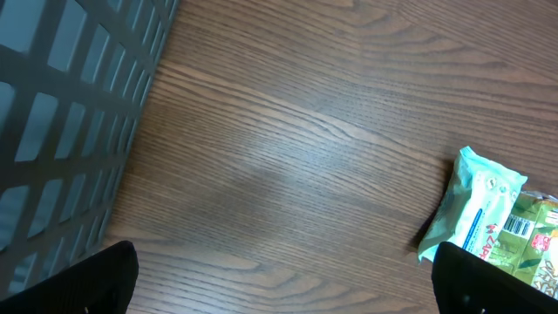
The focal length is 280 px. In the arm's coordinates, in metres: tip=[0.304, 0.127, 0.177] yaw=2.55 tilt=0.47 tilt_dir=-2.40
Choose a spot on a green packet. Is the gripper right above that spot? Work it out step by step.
Green packet: pixel (485, 184)
Where the gripper would land: (256, 191)
Error right in the picture ≈ 0.221 m
Error up in the picture ≈ 0.011 m
Picture right, in the arm's axes = (cos(yaw), sin(yaw)) = (cos(2.55), sin(2.55)) = (-0.830, 0.558)
Picture up, in the arm's axes = (-sin(yaw), cos(yaw)) = (-0.558, -0.830)
Move = error right × picture right + error up × picture up = 0.221 × (-0.830, 0.558) + 0.011 × (-0.558, -0.830) = (-0.190, 0.114) m
New position = tip + move = (0.304, 0.127) + (-0.190, 0.114) = (0.114, 0.241) m
Distance to move = √((-0.190)² + 0.114²) = 0.222 m
Lined up (within 0.02 m)? 0.222 ≥ 0.02, so no
